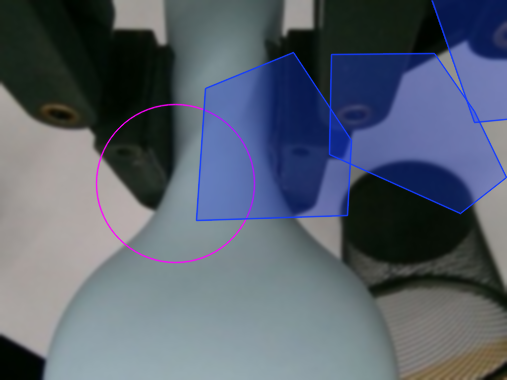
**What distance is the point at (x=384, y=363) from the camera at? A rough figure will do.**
Roughly 8 centimeters.

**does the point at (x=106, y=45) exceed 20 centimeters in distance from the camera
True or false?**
False.

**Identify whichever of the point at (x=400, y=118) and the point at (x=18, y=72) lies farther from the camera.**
The point at (x=400, y=118).

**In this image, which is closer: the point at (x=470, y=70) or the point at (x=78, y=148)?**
The point at (x=470, y=70).

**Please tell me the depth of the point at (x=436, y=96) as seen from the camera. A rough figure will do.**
Roughly 23 centimeters.

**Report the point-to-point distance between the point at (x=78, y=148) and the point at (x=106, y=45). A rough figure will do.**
Roughly 24 centimeters.

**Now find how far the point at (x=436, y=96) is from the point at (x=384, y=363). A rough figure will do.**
Roughly 19 centimeters.

